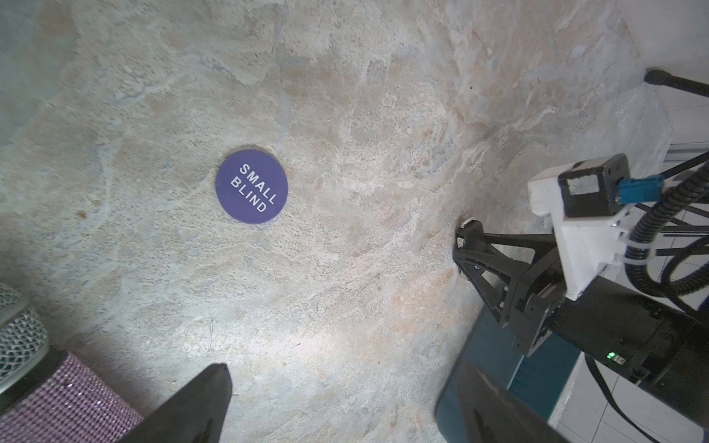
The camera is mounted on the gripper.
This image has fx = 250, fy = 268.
<question>Operator question: how far should I jog the arm left/right and up/down to center on the purple disc?</question>
<answer>Left 64 mm / up 37 mm.</answer>
<question>how far is the purple disc in front of gripper along the direction its pointing</question>
<answer>100 mm.</answer>
